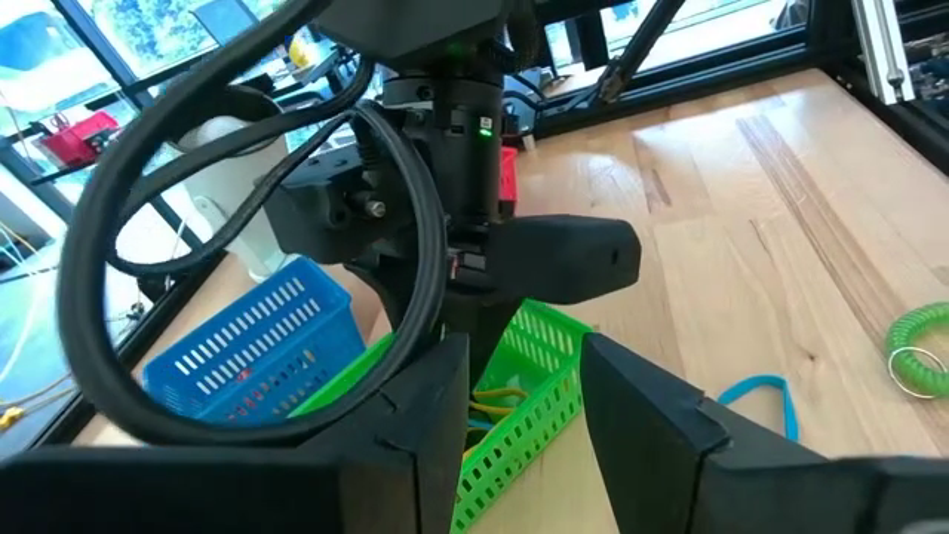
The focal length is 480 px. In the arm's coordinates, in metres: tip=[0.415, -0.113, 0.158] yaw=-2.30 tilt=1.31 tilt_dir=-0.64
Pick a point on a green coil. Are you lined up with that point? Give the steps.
Green coil: at (911, 328)
Going straight down, the gripper lands: below the image
Offset right in the image: about 0.176 m
Offset up in the image: about 0.105 m
Image right, in the arm's axes = (cos(yaw), sin(yaw)) = (cos(-2.30), sin(-2.30)) = (-0.666, -0.746)
Image up, in the arm's axes = (-sin(yaw), cos(yaw)) = (0.746, -0.666)
Move = offset right * image right + offset up * image up = 0.176 * (-0.666, -0.746) + 0.105 * (0.746, -0.666) = (-0.039, -0.201) m
New position = tip + move = (0.415, -0.113) + (-0.039, -0.201) = (0.376, -0.314) m
Length of the move = sqrt((-0.039)^2 + (-0.201)^2) = 0.205 m
Lined up (within 0.02 m)? 0.205 >= 0.02, so no
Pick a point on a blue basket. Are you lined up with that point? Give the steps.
Blue basket: at (264, 378)
Going straight down, the gripper lands: below the image
Offset right in the image: about -0.204 m
Offset up in the image: about 0.147 m
Image right, in the arm's axes = (cos(yaw), sin(yaw)) = (cos(-2.30), sin(-2.30)) = (-0.666, -0.746)
Image up, in the arm's axes = (-sin(yaw), cos(yaw)) = (0.746, -0.666)
Move = offset right * image right + offset up * image up = -0.204 * (-0.666, -0.746) + 0.147 * (0.746, -0.666) = (0.246, 0.054) m
New position = tip + move = (0.415, -0.113) + (0.246, 0.054) = (0.661, -0.059) m
Length of the move = sqrt(0.246^2 + 0.054^2) = 0.252 m
Lined up (within 0.02 m)? 0.252 >= 0.02, so no
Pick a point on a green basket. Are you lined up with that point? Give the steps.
Green basket: at (536, 361)
Going straight down, the gripper lands: below the image
Offset right in the image: about -0.021 m
Offset up in the image: about 0.149 m
Image right, in the arm's axes = (cos(yaw), sin(yaw)) = (cos(-2.30), sin(-2.30)) = (-0.666, -0.746)
Image up, in the arm's axes = (-sin(yaw), cos(yaw)) = (0.746, -0.666)
Move = offset right * image right + offset up * image up = -0.021 * (-0.666, -0.746) + 0.149 * (0.746, -0.666) = (0.125, -0.084) m
New position = tip + move = (0.415, -0.113) + (0.125, -0.084) = (0.540, -0.197) m
Length of the move = sqrt(0.125^2 + (-0.084)^2) = 0.151 m
Lined up (within 0.02 m)? 0.151 >= 0.02, so no
